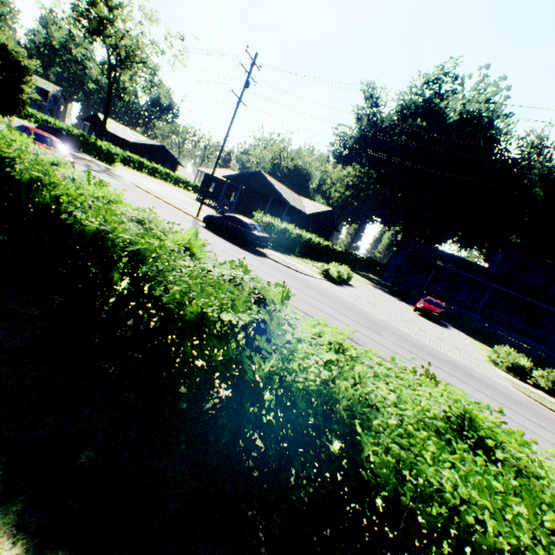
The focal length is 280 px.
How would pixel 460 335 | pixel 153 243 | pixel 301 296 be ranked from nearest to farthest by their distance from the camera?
pixel 153 243, pixel 301 296, pixel 460 335

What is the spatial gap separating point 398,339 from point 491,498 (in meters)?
11.0

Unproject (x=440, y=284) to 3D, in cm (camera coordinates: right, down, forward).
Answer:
(1904, 86, 3250)

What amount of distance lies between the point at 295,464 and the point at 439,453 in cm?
88

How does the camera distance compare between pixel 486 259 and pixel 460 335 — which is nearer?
pixel 460 335

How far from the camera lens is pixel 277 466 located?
1.97 meters

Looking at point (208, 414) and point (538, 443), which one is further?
point (538, 443)

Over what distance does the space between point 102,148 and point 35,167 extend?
39.4 m

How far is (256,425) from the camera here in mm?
2215

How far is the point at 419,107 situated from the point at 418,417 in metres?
54.6

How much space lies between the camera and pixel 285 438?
6.79 ft

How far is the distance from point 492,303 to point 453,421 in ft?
117

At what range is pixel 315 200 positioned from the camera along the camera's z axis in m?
68.6

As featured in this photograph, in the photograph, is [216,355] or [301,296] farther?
[301,296]

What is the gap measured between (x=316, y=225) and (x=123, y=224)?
36709mm

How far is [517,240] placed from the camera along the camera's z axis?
176 feet

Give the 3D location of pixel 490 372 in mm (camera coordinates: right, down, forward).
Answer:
(9902, 4416, 12906)

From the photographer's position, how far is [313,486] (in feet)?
5.72

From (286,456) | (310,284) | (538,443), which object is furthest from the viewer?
(310,284)

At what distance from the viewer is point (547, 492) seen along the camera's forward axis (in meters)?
1.73

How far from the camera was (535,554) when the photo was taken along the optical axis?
1.31 metres

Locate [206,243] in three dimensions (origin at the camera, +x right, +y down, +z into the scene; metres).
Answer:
(-3.53, -1.71, 13.87)

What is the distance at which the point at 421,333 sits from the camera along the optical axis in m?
14.8
